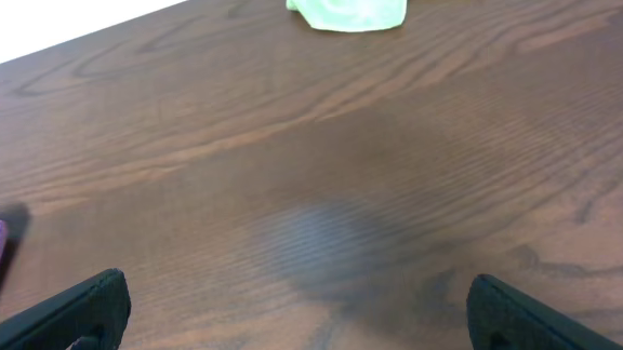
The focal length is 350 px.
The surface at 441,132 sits 332 mm from the camera.
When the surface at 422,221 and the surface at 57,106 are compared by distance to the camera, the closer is the surface at 422,221.
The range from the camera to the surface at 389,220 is 289 mm.
